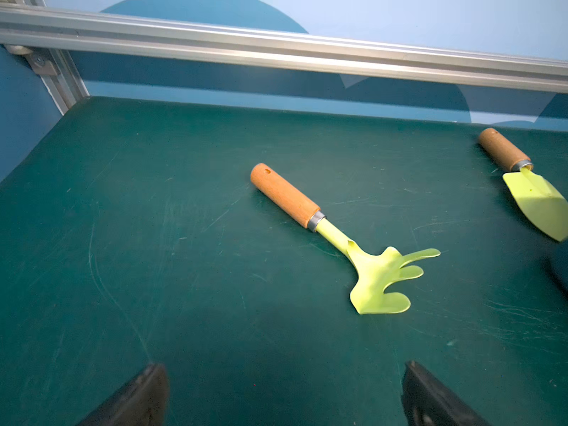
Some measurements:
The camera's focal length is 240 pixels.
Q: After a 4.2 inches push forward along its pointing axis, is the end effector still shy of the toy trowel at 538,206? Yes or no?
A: Yes
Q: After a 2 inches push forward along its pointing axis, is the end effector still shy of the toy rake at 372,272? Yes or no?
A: Yes
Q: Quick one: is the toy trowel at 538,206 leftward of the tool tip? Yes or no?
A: No
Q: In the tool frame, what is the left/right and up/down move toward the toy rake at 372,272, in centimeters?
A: right 6.7 and down 2.4
